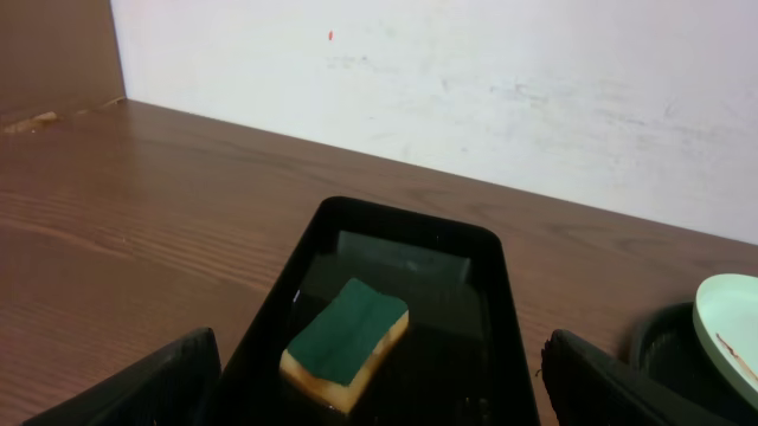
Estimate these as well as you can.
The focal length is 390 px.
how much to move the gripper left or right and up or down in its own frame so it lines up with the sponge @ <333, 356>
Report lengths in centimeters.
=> left: 3.1 cm / down: 12.4 cm
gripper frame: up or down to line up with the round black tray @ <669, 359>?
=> down
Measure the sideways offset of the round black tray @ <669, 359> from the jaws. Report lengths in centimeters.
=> right: 25.2 cm
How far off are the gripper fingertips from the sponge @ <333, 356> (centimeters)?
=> 17.3 cm
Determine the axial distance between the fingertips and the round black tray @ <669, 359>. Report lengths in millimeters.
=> 173 mm
